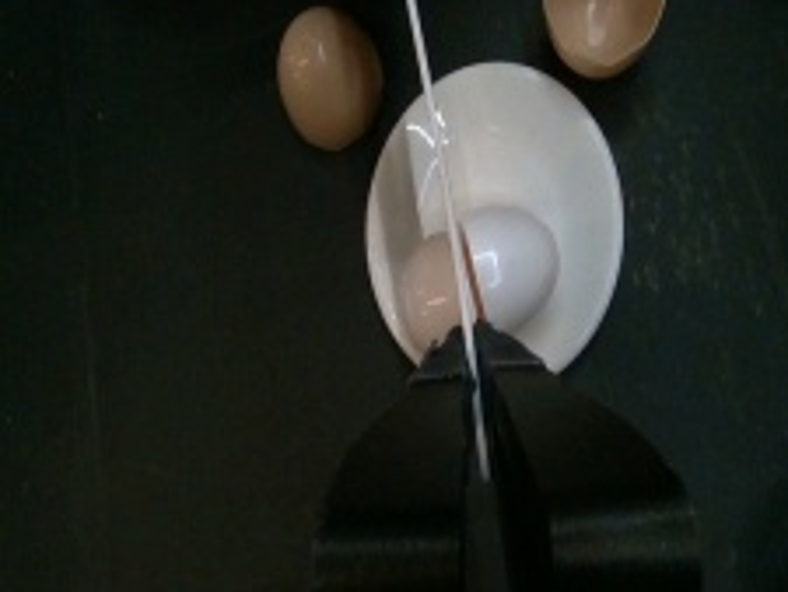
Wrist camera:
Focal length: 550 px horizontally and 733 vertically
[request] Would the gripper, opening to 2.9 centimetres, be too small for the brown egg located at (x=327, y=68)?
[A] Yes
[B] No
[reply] A
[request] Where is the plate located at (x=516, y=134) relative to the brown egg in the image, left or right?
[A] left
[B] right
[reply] B
